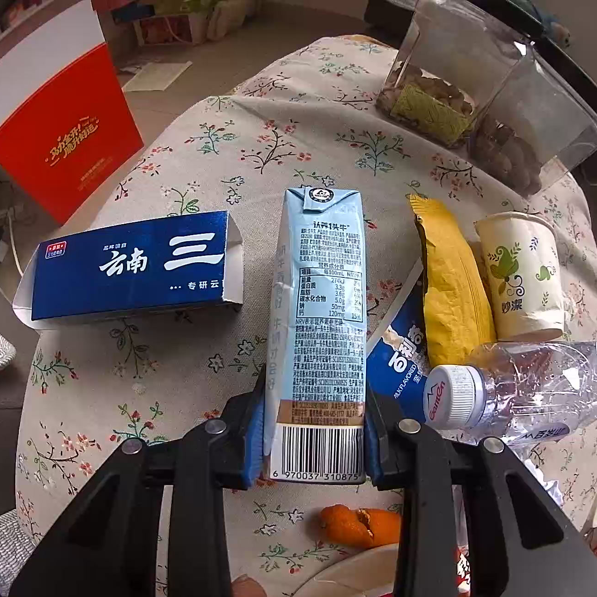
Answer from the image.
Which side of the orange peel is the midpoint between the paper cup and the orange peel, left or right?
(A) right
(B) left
(A)
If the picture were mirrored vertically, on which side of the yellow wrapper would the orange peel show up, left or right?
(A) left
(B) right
(A)
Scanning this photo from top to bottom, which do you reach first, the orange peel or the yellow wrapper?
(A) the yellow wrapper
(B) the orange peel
(A)
